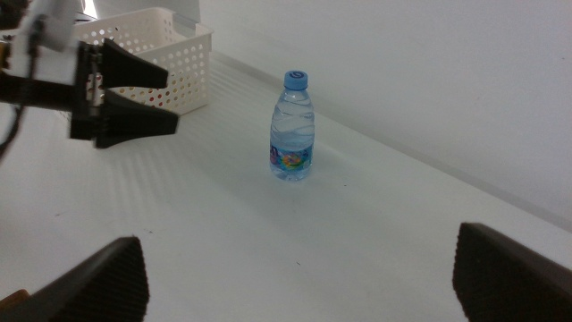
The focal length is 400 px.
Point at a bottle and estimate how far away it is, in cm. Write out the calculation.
Position in the image: (292, 116)
Endpoints: (292, 71), (292, 180)
Span in pixels = 180 - 71 = 109 px
Actual span ≈ 16.5 cm
Distance = focal length * actual span / span in pixels = 400 * 16.5 / 109 = 60.6 cm
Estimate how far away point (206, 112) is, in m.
0.76
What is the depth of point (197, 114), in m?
0.75
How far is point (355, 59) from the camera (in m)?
0.73
